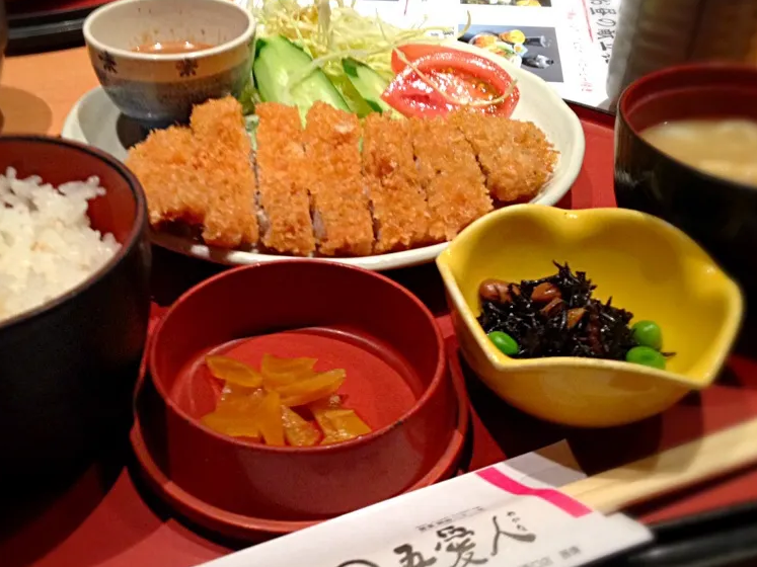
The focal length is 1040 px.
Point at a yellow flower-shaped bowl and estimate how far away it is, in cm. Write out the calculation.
Pixel: (618, 274)
Edge pixels: (439, 268), (734, 338)
Apparent span = sqrt((734 - 439)**2 + (338 - 268)**2) = 303 px
Actual span ~ 10.5 cm
Depth = focal length * actual span / apparent span = 1040 * 10.5 / 303 = 36.0 cm
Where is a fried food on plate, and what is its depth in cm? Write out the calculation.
Pixel: (334, 176)
Edge pixels: (143, 182), (550, 170)
Apparent span = sqrt((550 - 143)**2 + (182 - 170)**2) = 407 px
Actual span ~ 16.6 cm
Depth = focal length * actual span / apparent span = 1040 * 16.6 / 407 = 42.4 cm
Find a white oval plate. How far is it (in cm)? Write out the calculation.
Pixel: (532, 108)
Edge pixels: (66, 137), (581, 153)
Apparent span = sqrt((581 - 66)**2 + (153 - 137)**2) = 515 px
Actual span ~ 23.3 cm
Depth = focal length * actual span / apparent span = 1040 * 23.3 / 515 = 47.1 cm
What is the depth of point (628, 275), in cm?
37.9
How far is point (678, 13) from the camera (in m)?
0.439
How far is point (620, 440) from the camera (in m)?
0.343
